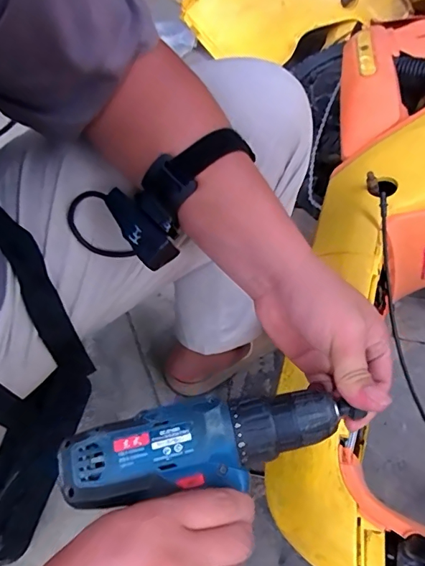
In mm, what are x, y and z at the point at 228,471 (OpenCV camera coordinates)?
(10, 119, 274)

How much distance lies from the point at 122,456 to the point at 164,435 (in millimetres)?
28

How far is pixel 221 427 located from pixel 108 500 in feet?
0.268

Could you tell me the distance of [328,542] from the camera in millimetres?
397

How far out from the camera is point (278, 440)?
27.8 centimetres

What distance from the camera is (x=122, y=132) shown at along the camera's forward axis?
36.8 centimetres

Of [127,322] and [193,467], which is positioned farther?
[127,322]

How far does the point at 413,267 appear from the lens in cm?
67.4

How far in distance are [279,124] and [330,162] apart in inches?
19.38

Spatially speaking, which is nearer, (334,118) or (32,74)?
(32,74)

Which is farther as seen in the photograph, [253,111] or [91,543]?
[253,111]

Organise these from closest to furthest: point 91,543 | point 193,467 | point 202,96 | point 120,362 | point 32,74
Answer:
point 91,543, point 193,467, point 32,74, point 202,96, point 120,362

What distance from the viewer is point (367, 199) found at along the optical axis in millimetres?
639

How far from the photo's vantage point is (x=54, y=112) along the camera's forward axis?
0.348m

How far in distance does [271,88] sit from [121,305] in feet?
0.861

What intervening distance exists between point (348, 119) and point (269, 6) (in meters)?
0.600

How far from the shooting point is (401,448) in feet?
2.245

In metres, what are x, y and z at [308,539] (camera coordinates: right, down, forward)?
(0.093, 0.250, 0.410)

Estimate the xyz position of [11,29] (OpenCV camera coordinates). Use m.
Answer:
(-0.113, -0.142, 0.282)

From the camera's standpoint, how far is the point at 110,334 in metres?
0.845

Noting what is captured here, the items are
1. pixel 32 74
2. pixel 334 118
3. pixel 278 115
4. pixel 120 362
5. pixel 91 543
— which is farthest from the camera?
pixel 334 118

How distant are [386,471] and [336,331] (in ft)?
1.673

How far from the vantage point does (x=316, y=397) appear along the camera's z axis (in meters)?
0.290
